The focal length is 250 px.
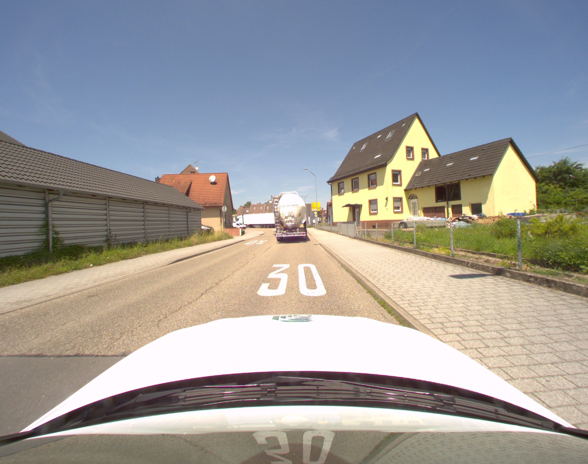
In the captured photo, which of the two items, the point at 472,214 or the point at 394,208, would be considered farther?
the point at 394,208

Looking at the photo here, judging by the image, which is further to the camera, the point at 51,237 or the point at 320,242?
the point at 320,242

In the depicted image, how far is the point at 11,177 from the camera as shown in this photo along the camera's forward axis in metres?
7.56

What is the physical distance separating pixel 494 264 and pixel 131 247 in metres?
14.3

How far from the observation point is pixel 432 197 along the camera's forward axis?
23.8 metres

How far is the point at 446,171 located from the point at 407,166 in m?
4.08

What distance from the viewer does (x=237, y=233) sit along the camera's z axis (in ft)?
106

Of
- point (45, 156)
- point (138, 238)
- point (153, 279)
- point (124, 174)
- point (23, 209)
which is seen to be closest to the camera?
point (153, 279)

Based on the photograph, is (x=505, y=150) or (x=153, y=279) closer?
(x=153, y=279)

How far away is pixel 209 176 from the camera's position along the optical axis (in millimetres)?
35314

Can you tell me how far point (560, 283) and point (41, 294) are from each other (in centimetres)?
1010

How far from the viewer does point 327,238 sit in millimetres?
20384

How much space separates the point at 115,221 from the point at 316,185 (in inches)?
1140

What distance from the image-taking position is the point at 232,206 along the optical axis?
40.0 metres

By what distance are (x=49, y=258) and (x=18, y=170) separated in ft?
10.3

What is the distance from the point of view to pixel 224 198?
3260 cm

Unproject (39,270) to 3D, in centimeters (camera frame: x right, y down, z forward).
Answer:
(-777, 114, 740)

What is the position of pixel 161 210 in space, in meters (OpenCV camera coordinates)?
(-8.85, -1.45, 16.18)

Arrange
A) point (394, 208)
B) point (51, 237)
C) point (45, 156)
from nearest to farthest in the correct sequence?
point (51, 237), point (45, 156), point (394, 208)

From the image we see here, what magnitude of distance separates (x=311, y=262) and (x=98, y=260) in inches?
326

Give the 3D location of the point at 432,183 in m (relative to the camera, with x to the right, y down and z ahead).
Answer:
(12.95, -4.54, 23.26)

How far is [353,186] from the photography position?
30114 millimetres

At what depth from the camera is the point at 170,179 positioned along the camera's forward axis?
34110 millimetres
